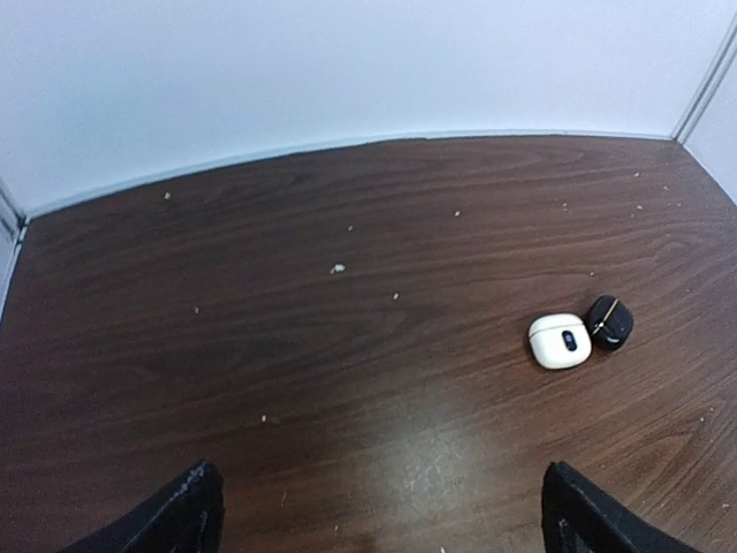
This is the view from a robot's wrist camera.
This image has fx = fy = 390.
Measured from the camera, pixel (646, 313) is 33.7 cm away.
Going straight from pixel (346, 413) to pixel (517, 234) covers 24.7 cm.
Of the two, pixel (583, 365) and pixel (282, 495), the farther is pixel (583, 365).
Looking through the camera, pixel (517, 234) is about 37.9 cm away.
